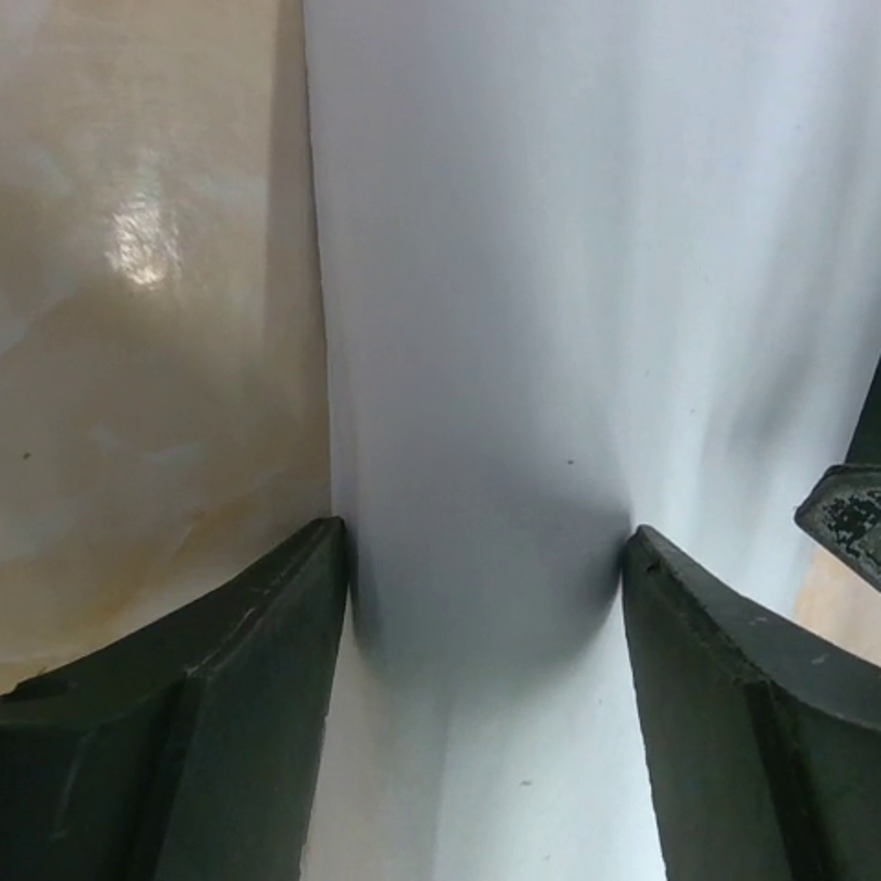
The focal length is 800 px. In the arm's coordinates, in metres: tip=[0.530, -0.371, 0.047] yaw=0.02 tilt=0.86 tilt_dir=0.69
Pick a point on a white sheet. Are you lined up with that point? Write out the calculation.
White sheet: pixel (624, 175)
Going straight down, the gripper lands at: (478, 544)
Gap right in the image ≈ 0.025 m
Gap up in the image ≈ 0.066 m
Image right, in the arm's axes = (cos(yaw), sin(yaw)) = (cos(0.02), sin(0.02)) = (1.000, 0.020)
Image up, in the arm's axes = (-sin(yaw), cos(yaw)) = (-0.020, 1.000)
Move = gap right × image right + gap up × image up = 0.025 × (1.000, 0.020) + 0.066 × (-0.020, 1.000) = (0.024, 0.067) m
New position = tip + move = (0.530, -0.371) + (0.024, 0.067) = (0.554, -0.304) m
Distance to move = √(0.024² + 0.067²) = 0.071 m
Lined up (within 0.02 m)? 0.071 ≥ 0.02, so no
